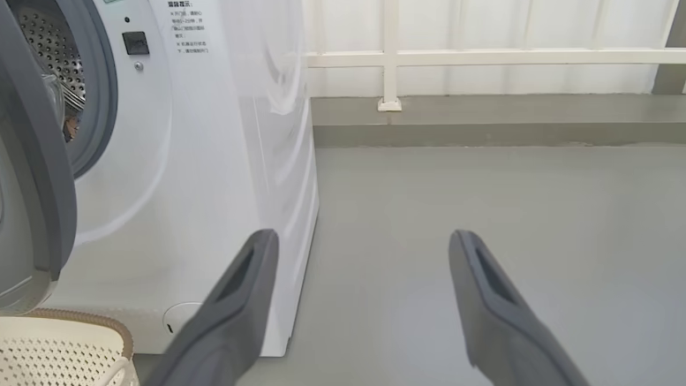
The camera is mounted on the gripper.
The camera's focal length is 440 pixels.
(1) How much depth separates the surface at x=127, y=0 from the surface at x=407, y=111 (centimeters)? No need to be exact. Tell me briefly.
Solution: Just about 80 cm.
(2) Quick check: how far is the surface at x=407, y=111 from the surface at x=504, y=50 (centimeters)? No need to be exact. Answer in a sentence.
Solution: I'd say 29 cm.
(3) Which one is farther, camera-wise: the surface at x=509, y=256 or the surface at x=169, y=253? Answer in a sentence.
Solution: The surface at x=509, y=256, it's more distant.
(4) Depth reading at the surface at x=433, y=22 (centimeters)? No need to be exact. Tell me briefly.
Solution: Around 108 cm.
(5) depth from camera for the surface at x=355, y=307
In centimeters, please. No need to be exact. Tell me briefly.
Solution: Close to 67 cm.
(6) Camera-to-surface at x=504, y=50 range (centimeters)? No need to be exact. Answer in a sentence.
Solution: It's about 108 cm away.
